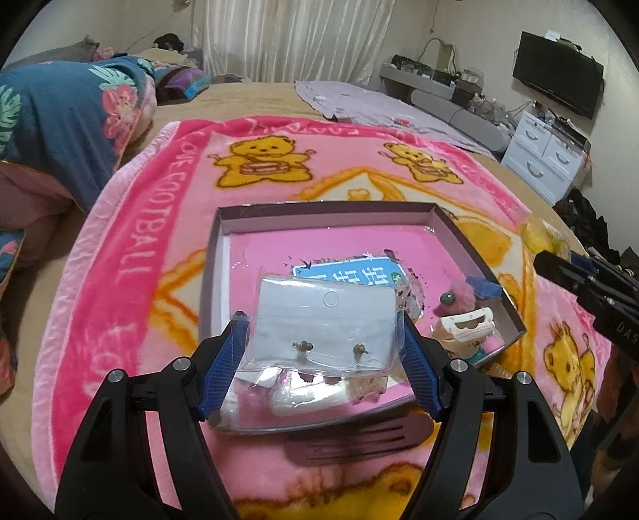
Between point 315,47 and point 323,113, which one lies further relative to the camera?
point 315,47

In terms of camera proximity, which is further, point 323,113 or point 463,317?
point 323,113

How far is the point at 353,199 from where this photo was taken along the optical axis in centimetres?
37.0

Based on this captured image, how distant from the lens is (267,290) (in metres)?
0.10

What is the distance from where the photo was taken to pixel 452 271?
287 millimetres

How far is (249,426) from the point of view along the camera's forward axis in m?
0.14

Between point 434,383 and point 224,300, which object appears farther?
point 224,300

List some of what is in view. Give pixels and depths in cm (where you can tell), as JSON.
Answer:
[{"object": "blue card", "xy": [348, 272], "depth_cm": 26.1}, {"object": "pink blanket", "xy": [140, 248], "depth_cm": 24.8}, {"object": "white earring card", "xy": [326, 316], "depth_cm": 10.5}, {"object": "folded quilt", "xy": [68, 120]}, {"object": "dark hair clip", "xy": [360, 438], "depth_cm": 14.2}, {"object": "shallow box", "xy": [332, 218], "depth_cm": 30.8}]

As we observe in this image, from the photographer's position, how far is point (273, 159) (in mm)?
435

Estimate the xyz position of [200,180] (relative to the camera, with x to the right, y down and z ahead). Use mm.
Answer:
(-196, -123, 360)

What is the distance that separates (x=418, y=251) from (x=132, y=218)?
1.317ft

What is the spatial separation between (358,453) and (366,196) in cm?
34.7

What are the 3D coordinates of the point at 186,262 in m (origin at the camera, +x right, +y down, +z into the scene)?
(-0.148, 0.008, 0.247)

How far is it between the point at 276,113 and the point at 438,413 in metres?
0.86

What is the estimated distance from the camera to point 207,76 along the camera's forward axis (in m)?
1.02

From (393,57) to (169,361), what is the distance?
3.30m

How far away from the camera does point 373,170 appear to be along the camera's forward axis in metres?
0.46

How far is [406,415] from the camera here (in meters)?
0.15
